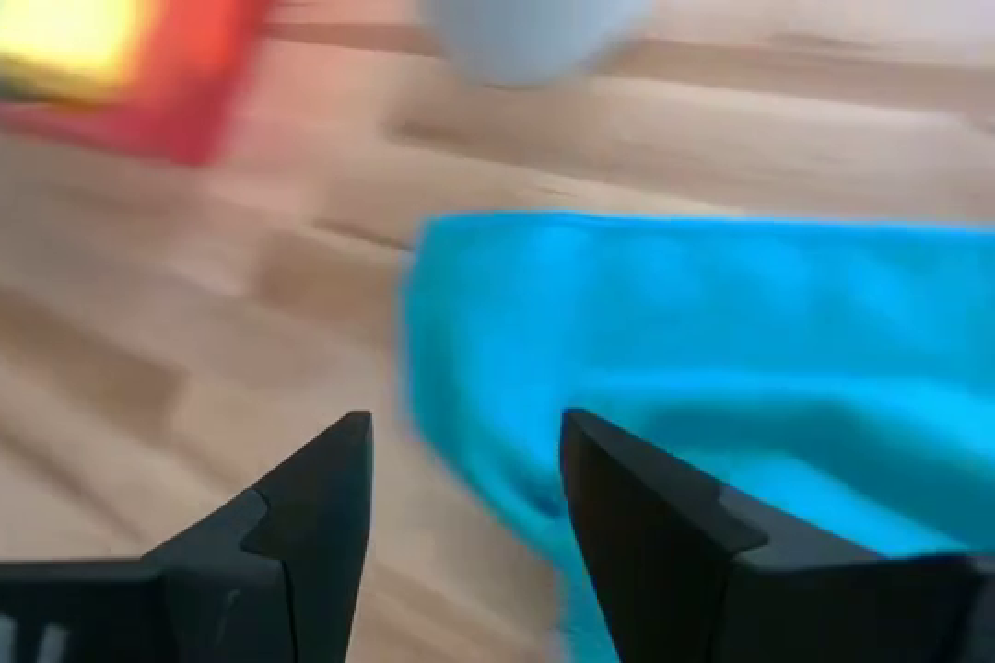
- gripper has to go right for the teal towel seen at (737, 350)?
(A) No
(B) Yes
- (B) Yes
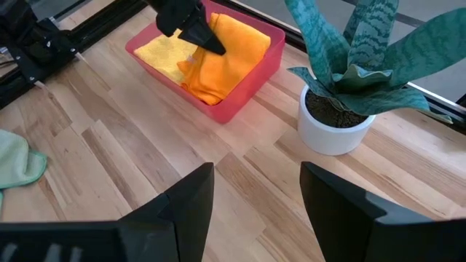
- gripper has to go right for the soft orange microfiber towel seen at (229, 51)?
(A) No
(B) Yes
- (A) No
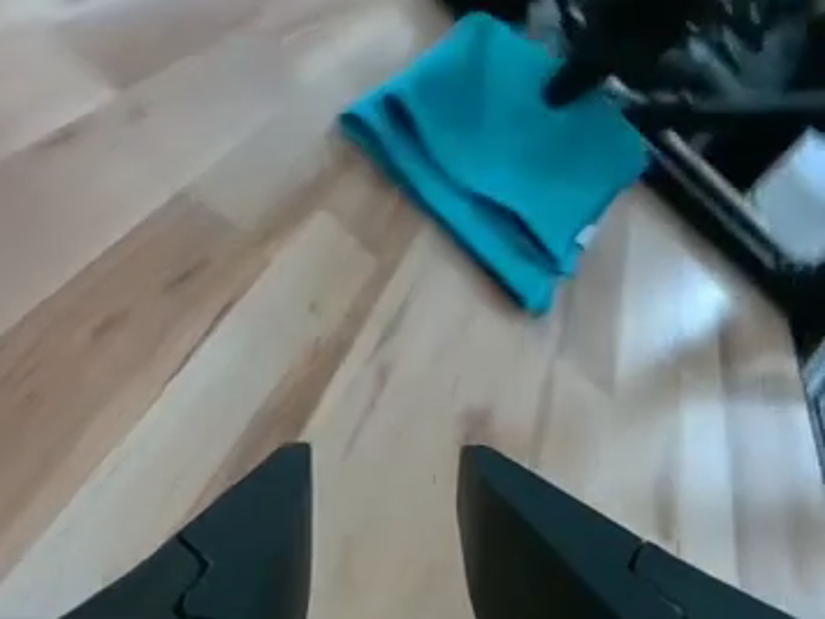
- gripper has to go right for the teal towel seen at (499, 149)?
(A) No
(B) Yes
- (B) Yes
